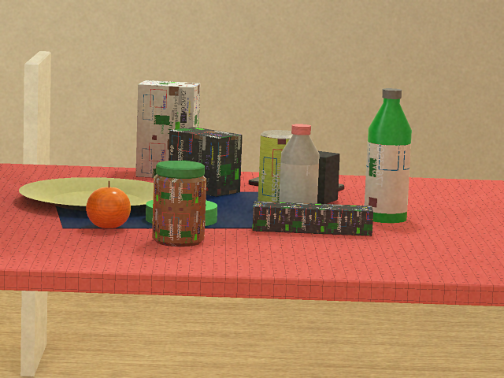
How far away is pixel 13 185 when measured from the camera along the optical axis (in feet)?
8.86

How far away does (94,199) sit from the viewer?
2.36m

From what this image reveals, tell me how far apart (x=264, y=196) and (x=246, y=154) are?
3.03m

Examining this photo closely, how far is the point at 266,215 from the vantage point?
2.40 m

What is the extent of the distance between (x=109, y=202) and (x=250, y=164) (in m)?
3.26

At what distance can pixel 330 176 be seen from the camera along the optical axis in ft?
8.65

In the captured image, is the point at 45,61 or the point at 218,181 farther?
the point at 45,61

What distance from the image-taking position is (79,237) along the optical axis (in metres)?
2.32

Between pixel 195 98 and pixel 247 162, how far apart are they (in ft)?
9.17

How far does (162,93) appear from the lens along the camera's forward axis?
279.1 cm

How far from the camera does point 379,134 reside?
2487mm

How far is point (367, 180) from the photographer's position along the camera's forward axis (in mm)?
2518

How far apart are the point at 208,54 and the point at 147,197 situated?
2.88 meters

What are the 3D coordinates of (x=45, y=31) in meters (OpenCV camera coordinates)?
(-0.656, -0.501, 5.106)

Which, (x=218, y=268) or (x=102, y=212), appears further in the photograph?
(x=102, y=212)

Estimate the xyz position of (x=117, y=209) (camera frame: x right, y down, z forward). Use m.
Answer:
(-0.196, 0.031, 2.354)

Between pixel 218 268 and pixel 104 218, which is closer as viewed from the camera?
pixel 218 268
